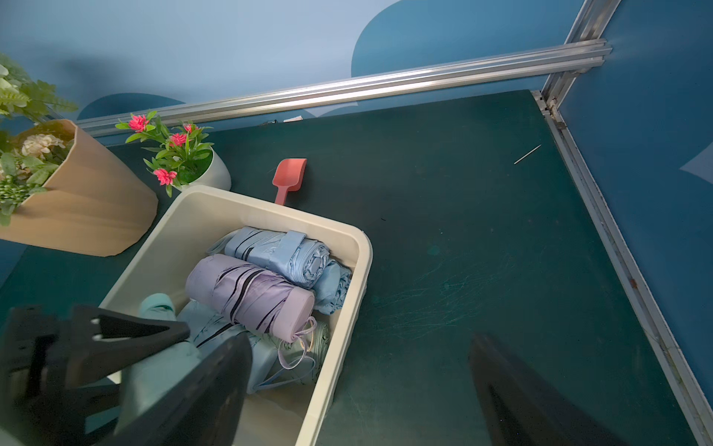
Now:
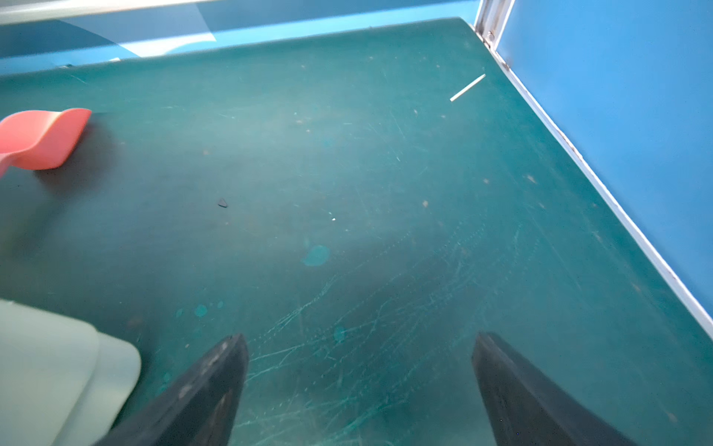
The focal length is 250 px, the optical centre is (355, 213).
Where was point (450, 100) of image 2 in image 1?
[514, 164]
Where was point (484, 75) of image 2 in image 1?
[539, 145]
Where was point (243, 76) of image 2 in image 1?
[380, 135]
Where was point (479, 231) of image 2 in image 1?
[521, 248]
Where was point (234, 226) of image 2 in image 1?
[391, 231]
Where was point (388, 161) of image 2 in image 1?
[472, 202]
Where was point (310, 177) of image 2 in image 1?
[427, 208]
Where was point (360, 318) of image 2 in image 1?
[456, 281]
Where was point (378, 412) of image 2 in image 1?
[464, 318]
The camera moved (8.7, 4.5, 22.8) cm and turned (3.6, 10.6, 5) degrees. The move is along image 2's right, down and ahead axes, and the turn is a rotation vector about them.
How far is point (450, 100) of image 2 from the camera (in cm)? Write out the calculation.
In image 1: (514, 164)
Lens distortion: small, but non-square pixels can throw off triangulation
Depth by eye ≈ 29.0 cm
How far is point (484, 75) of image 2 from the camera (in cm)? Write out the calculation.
In image 1: (539, 145)
Lens distortion: small, but non-square pixels can throw off triangulation
Depth by eye ≈ 31.4 cm
